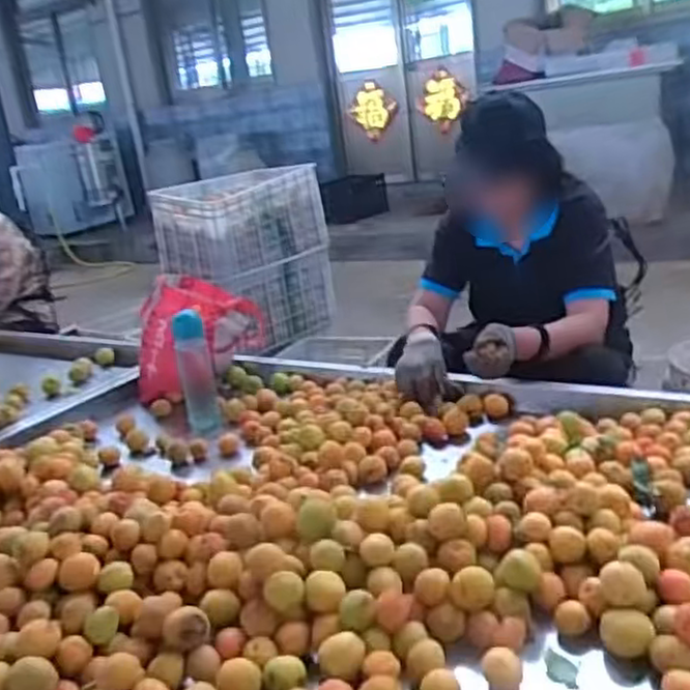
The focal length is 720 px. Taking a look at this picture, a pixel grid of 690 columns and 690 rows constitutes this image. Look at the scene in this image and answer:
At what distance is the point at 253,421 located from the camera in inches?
55.04

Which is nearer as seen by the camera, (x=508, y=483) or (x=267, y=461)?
(x=508, y=483)

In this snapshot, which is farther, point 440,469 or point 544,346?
point 544,346

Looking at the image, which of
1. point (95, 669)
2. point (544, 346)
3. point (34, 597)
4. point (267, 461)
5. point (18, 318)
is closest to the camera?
point (95, 669)

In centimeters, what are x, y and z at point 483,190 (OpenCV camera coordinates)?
(29.3, -32.8, 152.9)

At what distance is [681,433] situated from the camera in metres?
1.12

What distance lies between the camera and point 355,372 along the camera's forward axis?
157.5 cm

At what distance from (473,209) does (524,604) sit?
0.97 meters

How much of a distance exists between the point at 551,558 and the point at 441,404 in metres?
0.52

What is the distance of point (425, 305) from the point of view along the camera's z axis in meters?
1.68

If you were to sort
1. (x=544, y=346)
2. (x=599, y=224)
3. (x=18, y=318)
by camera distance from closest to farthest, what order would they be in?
(x=544, y=346) < (x=599, y=224) < (x=18, y=318)

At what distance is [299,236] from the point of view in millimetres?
2449

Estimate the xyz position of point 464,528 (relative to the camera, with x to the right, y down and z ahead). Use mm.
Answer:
(144, 221, 868)

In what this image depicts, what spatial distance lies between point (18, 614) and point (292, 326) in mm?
1655

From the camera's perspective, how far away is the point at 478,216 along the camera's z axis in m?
1.58

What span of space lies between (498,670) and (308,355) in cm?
180.2

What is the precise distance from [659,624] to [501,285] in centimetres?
104.3

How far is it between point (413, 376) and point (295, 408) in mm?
250

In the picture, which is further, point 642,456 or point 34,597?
point 642,456

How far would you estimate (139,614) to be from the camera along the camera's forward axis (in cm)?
83.8

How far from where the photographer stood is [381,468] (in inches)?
46.15

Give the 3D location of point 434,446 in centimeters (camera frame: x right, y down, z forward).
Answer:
(15.9, 18.0, 128.3)

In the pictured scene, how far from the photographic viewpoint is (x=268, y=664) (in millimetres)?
753
